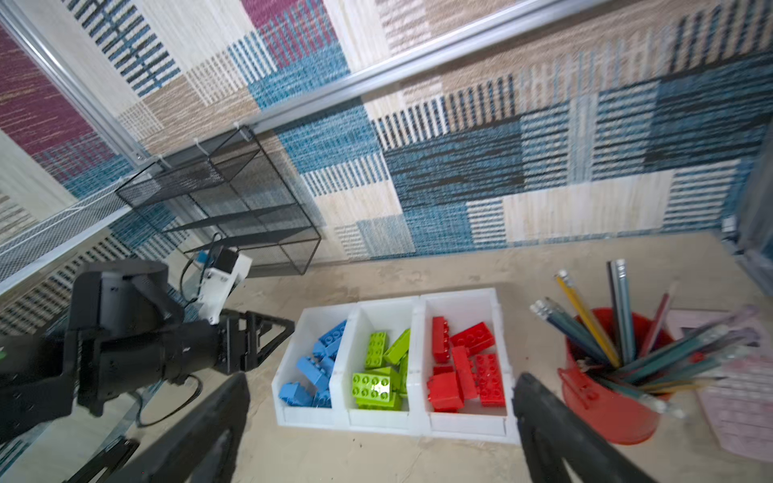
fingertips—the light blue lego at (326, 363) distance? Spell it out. Forty-four centimetres
